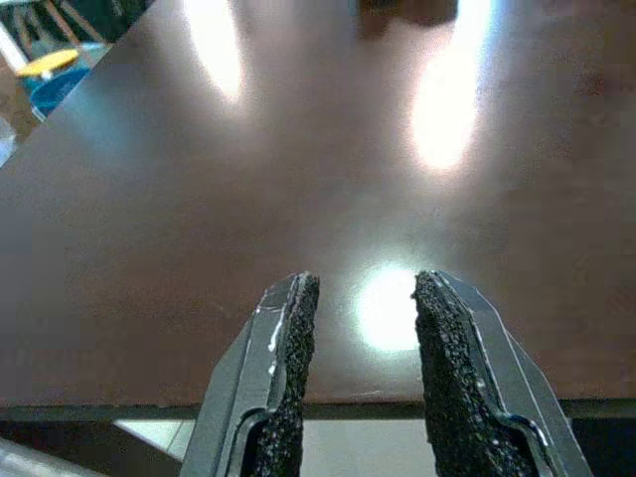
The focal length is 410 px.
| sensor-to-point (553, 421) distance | 64mm. |
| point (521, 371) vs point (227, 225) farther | Point (227, 225). |
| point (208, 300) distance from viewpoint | 193mm. |
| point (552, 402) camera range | 67mm. |
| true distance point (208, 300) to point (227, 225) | 49mm. |
